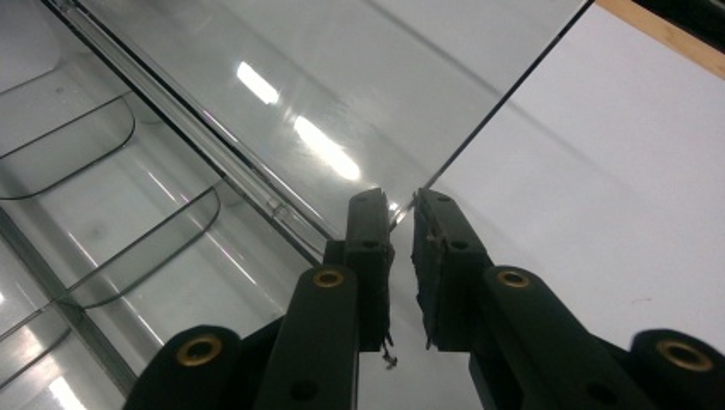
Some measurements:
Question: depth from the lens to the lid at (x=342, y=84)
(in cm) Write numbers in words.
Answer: twenty-one centimetres

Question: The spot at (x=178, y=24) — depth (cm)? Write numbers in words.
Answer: twenty-one centimetres

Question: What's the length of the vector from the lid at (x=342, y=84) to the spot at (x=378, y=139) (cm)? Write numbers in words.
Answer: four centimetres

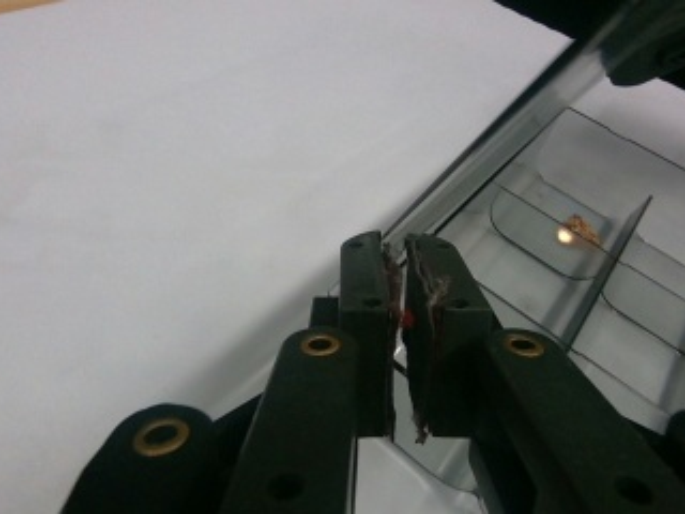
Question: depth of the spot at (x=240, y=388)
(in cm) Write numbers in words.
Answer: sixteen centimetres

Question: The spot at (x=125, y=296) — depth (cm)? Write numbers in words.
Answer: eighteen centimetres

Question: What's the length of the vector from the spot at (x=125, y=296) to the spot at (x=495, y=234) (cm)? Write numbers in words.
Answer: seventeen centimetres

